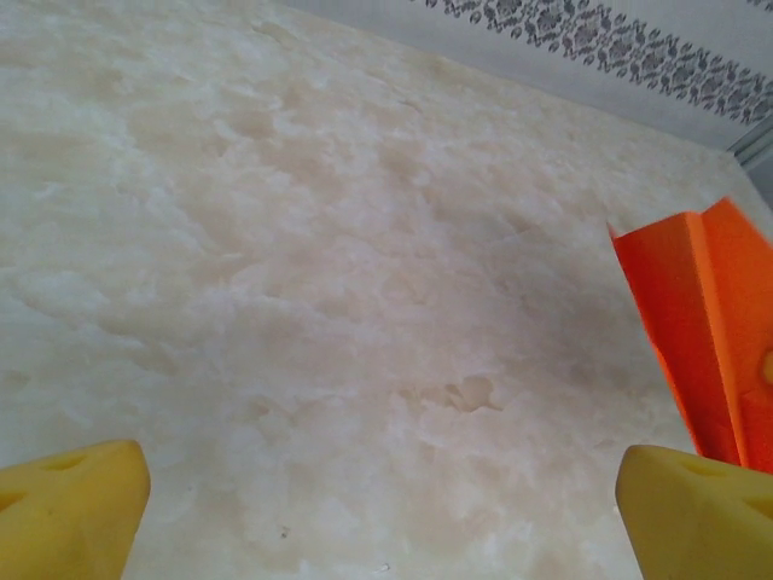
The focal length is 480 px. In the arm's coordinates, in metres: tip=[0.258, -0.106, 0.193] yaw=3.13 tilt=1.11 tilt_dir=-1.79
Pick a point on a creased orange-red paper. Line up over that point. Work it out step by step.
Creased orange-red paper: pixel (698, 268)
Where the gripper would land: (237, 560)
Error right in the image ≈ 0.176 m
Error up in the image ≈ 0.118 m
Image right, in the arm's axes = (cos(yaw), sin(yaw)) = (cos(3.13), sin(3.13)) = (-1.000, 0.012)
Image up, in the arm's axes = (-sin(yaw), cos(yaw)) = (-0.012, -1.000)
Move = error right * image right + error up * image up = 0.176 * (-1.000, 0.012) + 0.118 * (-0.012, -1.000) = (-0.177, -0.116) m
Target = tip + move = (0.258, -0.106) + (-0.177, -0.116) = (0.081, -0.222) m
Distance to move = sqrt((-0.177)^2 + (-0.116)^2) = 0.212 m
Lined up before moving (within 0.02 m)? 0.212 >= 0.02, so no
